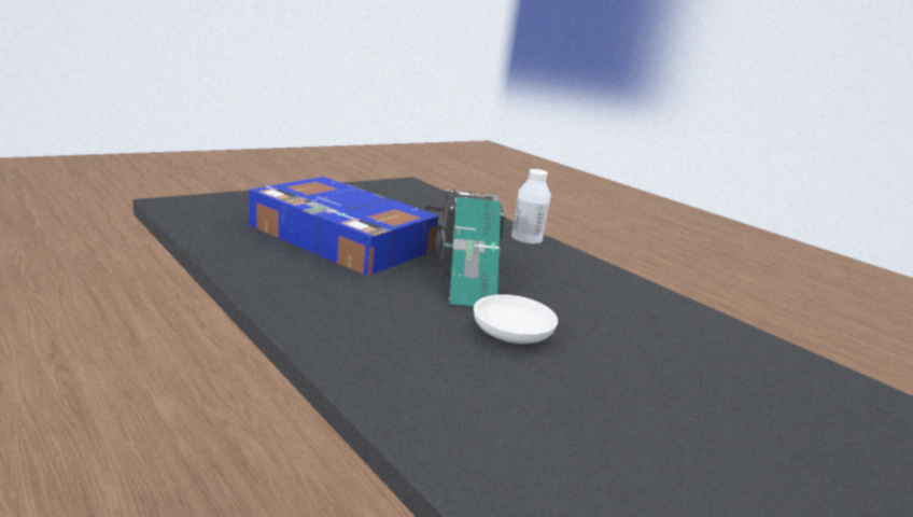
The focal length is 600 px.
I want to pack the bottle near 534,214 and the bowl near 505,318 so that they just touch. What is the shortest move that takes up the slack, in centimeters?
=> around 29 centimeters
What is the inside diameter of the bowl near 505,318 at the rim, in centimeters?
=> around 10 centimeters
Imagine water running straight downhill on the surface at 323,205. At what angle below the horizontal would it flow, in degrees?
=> around 0 degrees
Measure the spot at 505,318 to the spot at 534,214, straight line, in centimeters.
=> around 32 centimeters
